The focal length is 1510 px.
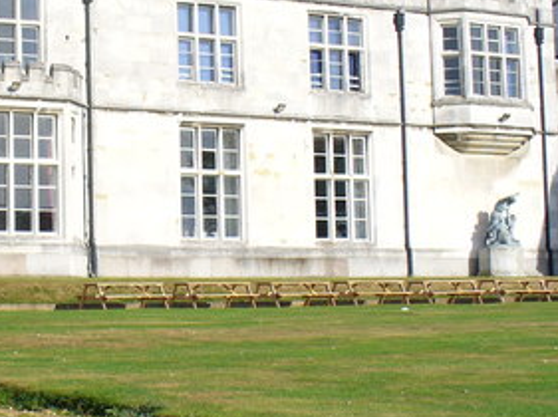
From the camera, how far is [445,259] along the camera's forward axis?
4362 centimetres

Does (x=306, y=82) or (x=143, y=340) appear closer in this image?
(x=143, y=340)

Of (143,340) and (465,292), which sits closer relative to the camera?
(143,340)

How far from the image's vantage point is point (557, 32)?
6722cm

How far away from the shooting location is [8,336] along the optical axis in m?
20.5

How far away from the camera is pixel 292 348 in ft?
62.5

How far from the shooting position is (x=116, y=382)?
14411 mm

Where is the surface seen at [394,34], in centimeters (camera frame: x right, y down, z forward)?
(326, -494, 4322)

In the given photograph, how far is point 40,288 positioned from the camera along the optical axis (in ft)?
102

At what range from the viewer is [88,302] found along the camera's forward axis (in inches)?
1204

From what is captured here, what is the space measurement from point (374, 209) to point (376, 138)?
2009 mm

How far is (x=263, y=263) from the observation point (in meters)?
40.4

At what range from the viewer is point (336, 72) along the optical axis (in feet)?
139

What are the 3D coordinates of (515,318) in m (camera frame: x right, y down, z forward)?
(4.02, 1.87, 26.34)

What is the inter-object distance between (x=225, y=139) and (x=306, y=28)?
396cm

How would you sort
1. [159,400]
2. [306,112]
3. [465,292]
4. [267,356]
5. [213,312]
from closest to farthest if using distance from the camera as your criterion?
[159,400], [267,356], [213,312], [465,292], [306,112]

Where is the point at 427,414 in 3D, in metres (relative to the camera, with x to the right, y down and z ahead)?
(1.20, 1.66, 12.45)

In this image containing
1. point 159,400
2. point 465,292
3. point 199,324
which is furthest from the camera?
point 465,292

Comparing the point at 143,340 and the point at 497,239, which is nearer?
the point at 143,340

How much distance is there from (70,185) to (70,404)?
23.5 m

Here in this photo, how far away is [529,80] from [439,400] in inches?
1283

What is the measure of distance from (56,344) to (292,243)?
22145mm

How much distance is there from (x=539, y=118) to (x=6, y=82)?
692 inches
